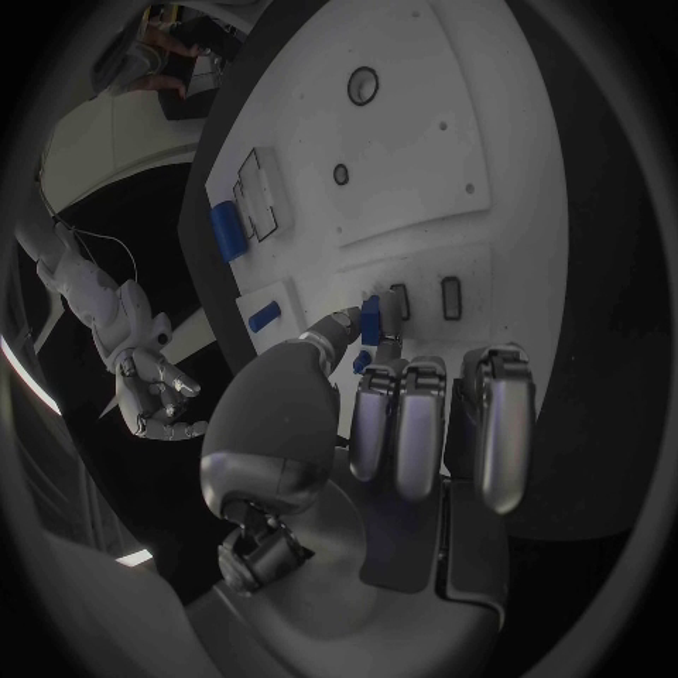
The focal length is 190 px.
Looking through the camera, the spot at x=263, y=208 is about 15.7 cm away.
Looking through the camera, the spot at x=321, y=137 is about 10.8 cm away.
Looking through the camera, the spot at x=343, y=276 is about 15.1 cm away.
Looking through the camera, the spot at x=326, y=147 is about 11.0 cm away.
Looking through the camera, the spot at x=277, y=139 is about 13.3 cm away.
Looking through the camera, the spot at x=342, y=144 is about 10.3 cm away.
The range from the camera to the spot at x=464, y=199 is 8.0 cm.
